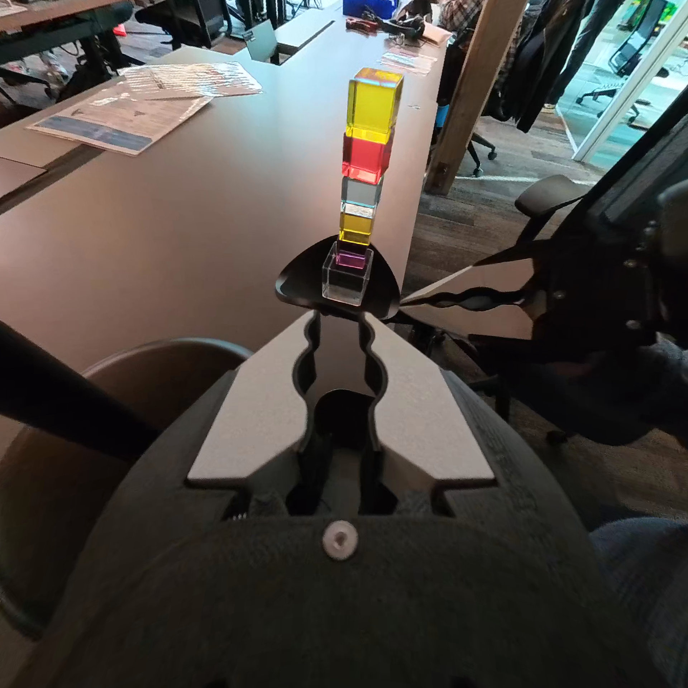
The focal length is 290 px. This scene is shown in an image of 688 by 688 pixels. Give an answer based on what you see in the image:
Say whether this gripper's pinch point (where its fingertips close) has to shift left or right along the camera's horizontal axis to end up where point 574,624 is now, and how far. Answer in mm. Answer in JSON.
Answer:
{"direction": "right", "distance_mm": 33}

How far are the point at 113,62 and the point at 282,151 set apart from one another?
2.66 metres

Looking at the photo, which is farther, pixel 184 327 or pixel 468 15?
pixel 468 15

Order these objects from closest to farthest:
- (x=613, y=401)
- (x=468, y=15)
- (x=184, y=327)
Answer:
(x=613, y=401) < (x=184, y=327) < (x=468, y=15)

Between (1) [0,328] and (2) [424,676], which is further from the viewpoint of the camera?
(1) [0,328]

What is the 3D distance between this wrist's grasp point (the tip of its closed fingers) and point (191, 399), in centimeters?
19.1

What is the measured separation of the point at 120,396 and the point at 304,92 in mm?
866

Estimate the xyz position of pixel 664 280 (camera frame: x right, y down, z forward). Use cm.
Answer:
(14.4, -2.8, 12.9)

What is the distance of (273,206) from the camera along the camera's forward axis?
47.9 cm

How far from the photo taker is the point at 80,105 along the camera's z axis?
590 millimetres

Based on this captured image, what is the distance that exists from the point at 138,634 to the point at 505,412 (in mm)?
1209

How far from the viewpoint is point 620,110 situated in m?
2.34

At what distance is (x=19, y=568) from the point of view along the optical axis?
0.19 metres

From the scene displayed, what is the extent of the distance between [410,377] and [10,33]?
2.46 meters

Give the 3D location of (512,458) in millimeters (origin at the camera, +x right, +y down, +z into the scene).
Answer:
(40, 27, 68)

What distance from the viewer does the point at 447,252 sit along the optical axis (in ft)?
5.81

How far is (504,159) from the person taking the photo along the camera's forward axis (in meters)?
2.54

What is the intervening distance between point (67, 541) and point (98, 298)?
0.857ft

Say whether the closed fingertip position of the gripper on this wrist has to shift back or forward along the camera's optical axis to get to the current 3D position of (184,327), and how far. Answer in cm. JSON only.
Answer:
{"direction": "forward", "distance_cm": 18.6}

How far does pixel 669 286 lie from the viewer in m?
0.13

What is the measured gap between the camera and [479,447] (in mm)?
71

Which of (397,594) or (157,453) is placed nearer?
(397,594)

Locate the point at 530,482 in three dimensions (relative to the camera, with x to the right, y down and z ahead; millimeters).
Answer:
(41, 30, 63)

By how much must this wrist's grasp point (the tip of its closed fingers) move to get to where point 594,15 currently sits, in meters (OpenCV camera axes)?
(2.372, -3.101, 2.583)

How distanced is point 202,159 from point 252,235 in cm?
23.4

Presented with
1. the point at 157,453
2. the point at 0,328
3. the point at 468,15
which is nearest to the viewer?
the point at 157,453

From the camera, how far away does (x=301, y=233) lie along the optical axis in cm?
45.2
